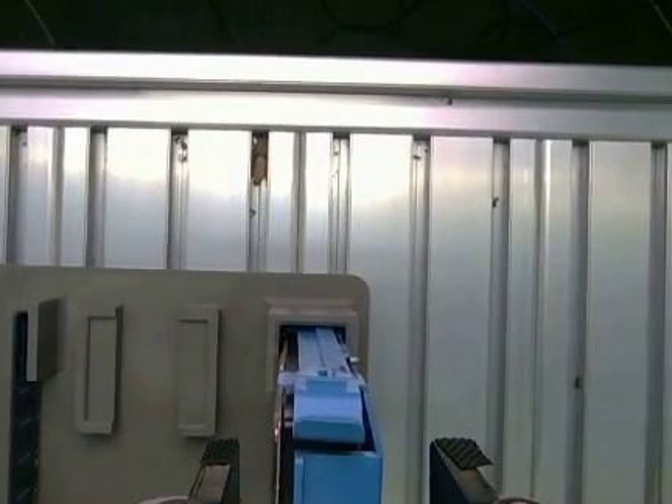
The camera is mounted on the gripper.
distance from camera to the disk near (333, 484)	6 inches
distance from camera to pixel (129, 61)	12 inches
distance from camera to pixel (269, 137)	12 inches
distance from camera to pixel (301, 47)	44 inches
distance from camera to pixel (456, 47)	45 inches
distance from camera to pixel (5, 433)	11 inches
